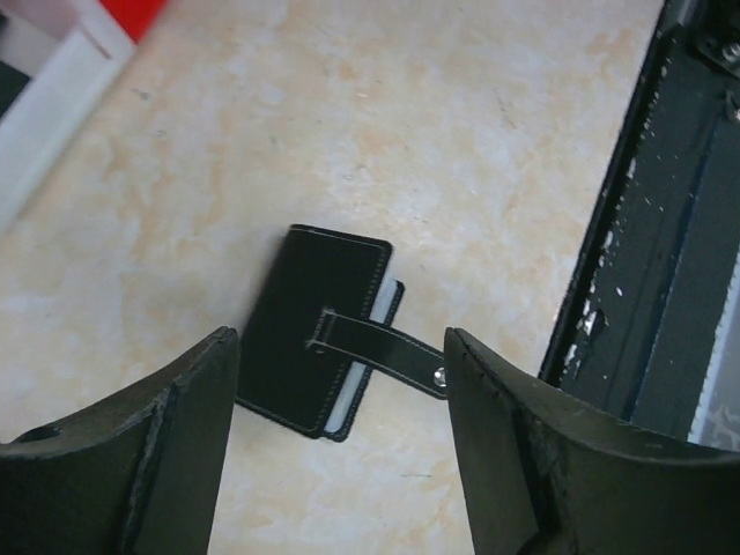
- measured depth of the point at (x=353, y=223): 319 mm.
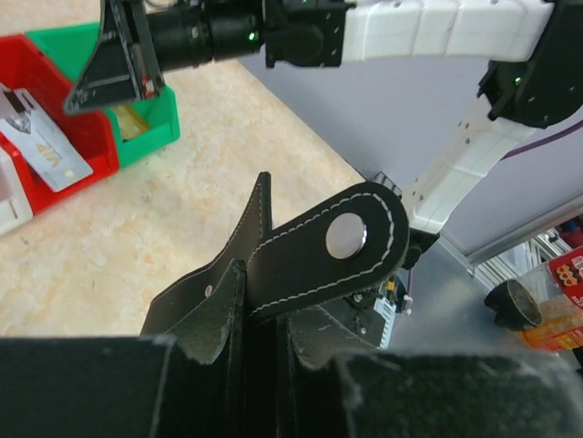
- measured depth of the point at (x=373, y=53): 387 mm.
